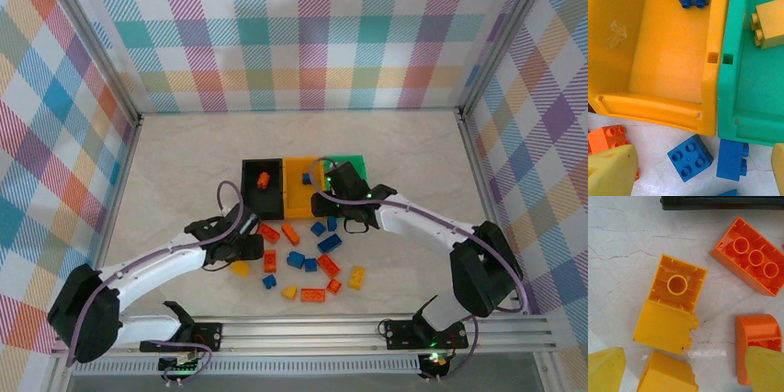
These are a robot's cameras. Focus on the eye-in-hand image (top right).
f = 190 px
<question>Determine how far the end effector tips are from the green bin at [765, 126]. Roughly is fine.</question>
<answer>7 centimeters</answer>
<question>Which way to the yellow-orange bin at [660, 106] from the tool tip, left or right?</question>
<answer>left</answer>
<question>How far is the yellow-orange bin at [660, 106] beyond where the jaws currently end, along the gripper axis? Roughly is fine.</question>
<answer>7 centimeters</answer>
